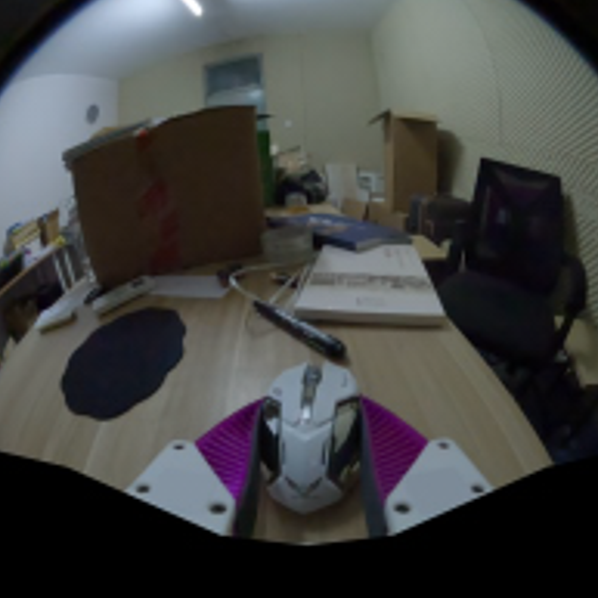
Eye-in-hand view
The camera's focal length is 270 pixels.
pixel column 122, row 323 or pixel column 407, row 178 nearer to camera pixel column 122, row 323
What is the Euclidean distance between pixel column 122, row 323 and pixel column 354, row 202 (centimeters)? 266.5
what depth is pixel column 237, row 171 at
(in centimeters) 45.8
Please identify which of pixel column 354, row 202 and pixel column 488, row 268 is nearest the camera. pixel column 488, row 268
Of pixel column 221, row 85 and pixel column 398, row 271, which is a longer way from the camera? pixel column 221, row 85
